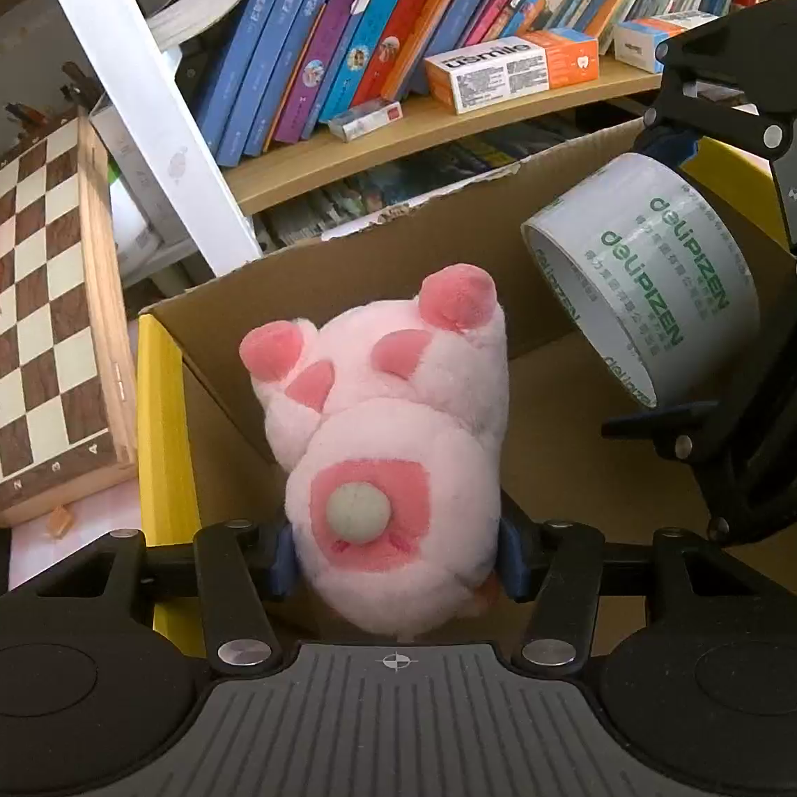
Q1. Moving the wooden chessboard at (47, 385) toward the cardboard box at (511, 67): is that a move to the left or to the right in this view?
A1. Right.

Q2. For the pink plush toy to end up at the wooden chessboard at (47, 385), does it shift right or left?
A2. Left.

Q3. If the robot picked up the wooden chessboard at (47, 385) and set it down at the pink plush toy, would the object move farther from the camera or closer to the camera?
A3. Closer.

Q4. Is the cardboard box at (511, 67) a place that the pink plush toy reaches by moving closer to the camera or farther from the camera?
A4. Farther.

